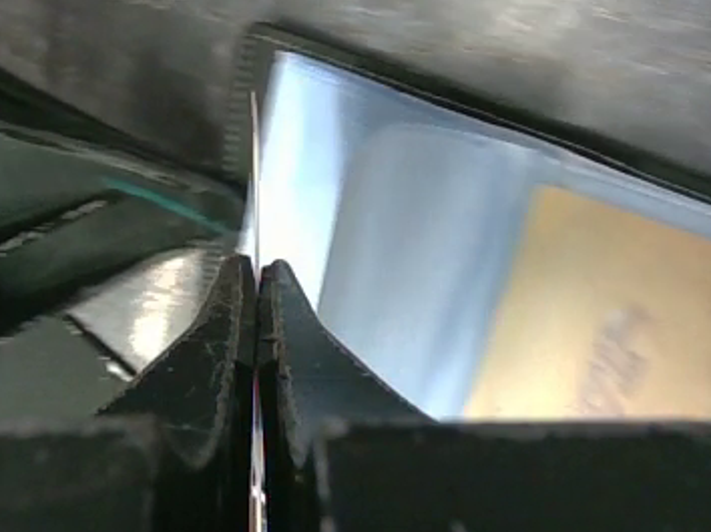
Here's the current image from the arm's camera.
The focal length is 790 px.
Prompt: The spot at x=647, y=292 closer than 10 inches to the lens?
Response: yes

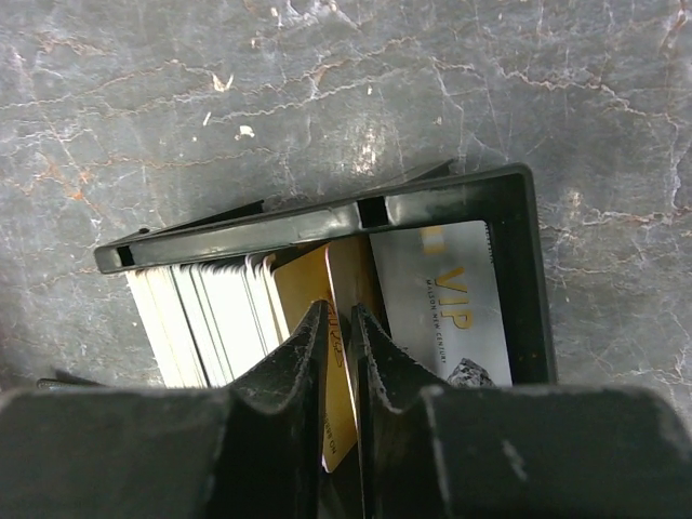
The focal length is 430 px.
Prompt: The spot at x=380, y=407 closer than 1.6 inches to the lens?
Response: no

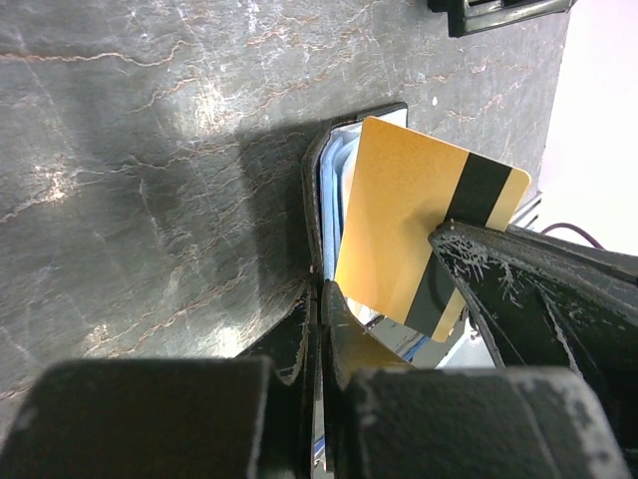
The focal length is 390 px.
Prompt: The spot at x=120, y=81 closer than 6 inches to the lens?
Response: yes

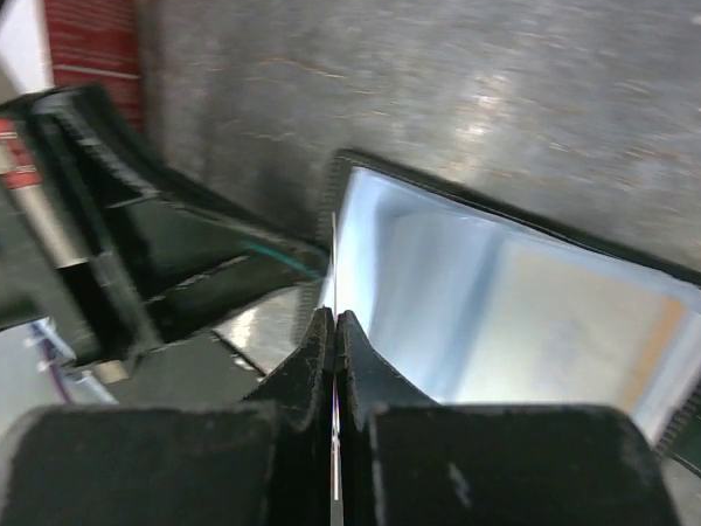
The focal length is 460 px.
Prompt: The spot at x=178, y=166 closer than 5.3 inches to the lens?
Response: no

